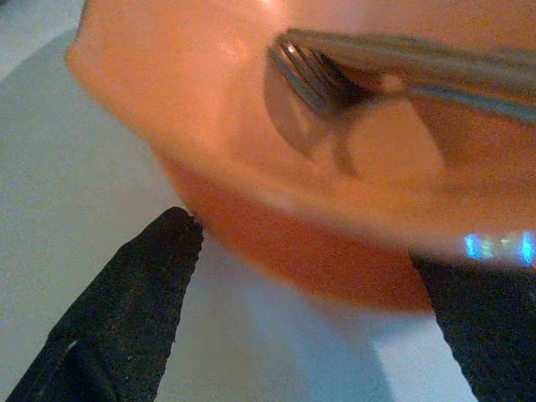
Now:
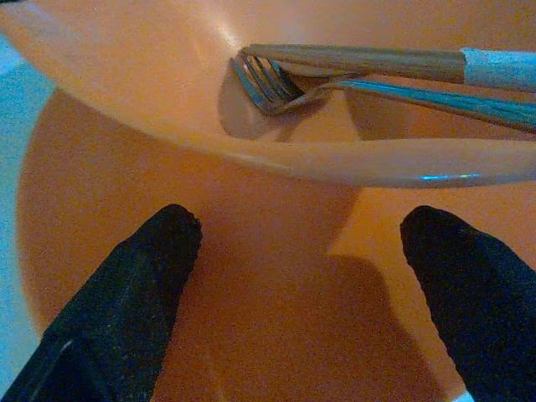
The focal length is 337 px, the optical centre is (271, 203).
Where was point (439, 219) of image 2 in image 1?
on the gripper
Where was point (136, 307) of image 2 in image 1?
on the gripper
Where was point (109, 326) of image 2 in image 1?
on the gripper
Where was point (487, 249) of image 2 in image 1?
on the gripper
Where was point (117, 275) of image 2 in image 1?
on the gripper
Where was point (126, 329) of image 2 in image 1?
on the gripper
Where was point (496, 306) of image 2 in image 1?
on the gripper
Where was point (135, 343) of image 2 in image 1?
on the gripper
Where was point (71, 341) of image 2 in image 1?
on the gripper
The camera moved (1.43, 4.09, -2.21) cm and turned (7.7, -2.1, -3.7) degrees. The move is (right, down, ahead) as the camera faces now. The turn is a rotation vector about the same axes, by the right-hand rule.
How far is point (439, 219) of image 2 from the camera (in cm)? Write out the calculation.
In image 1: it moves with the camera, so can't triangulate
Depth by eye ≈ 8.6 cm
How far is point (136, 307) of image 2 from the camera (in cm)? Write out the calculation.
In image 1: it moves with the camera, so can't triangulate
Depth by eye ≈ 6.6 cm
